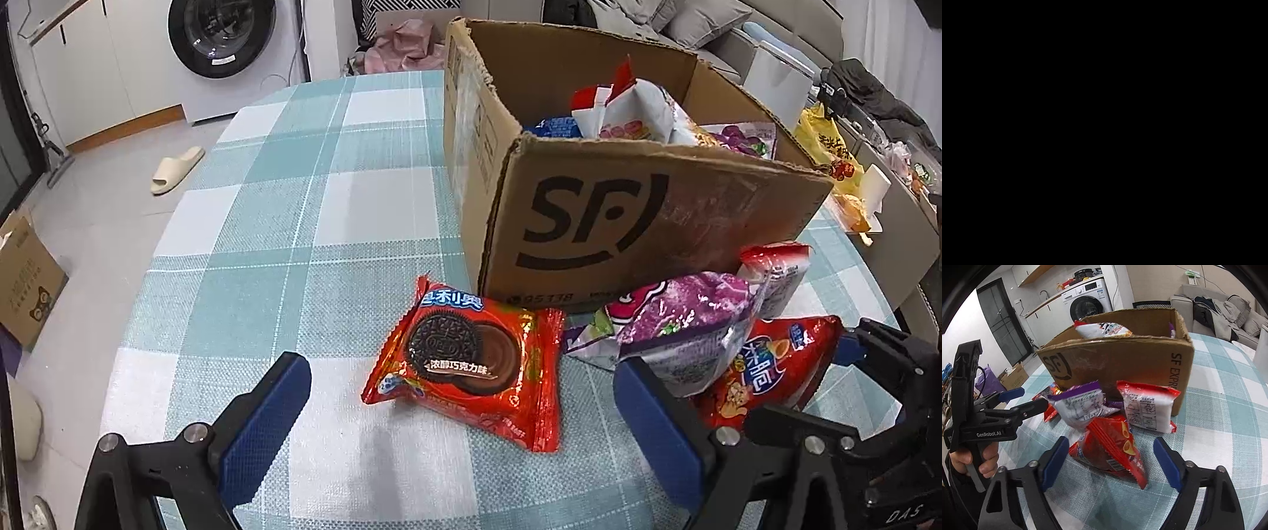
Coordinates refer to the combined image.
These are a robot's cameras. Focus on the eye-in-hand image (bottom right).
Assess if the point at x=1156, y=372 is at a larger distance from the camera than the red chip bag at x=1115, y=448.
yep
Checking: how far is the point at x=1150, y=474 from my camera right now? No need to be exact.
127mm or so.
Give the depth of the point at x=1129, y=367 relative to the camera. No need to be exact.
It's 127mm away.
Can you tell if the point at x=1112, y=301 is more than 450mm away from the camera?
yep
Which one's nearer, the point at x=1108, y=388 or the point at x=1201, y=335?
Pretty sure it's the point at x=1108, y=388.
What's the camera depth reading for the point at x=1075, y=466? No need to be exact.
Somewhere near 155mm.
